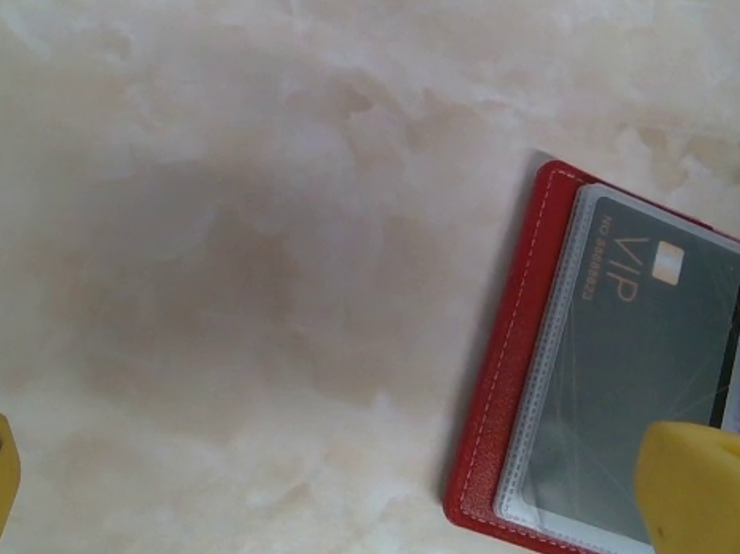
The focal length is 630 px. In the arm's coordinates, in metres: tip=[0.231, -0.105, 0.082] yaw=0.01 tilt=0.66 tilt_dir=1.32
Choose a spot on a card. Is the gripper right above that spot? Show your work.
Card: pixel (642, 359)
Where the gripper would land: (271, 398)
Error right in the image ≈ 0.100 m
Error up in the image ≈ 0.011 m
Image right, in the arm's axes = (cos(yaw), sin(yaw)) = (cos(0.01), sin(0.01)) = (1.000, 0.010)
Image up, in the arm's axes = (-sin(yaw), cos(yaw)) = (-0.010, 1.000)
Move = error right × image right + error up × image up = 0.100 × (1.000, 0.010) + 0.011 × (-0.010, 1.000) = (0.100, 0.012) m
Target = tip + move = (0.231, -0.105) + (0.100, 0.012) = (0.331, -0.093) m
Length of the move = √(0.100² + 0.012²) = 0.101 m
Lined up (within 0.02 m)? 0.101 ≥ 0.02, so no
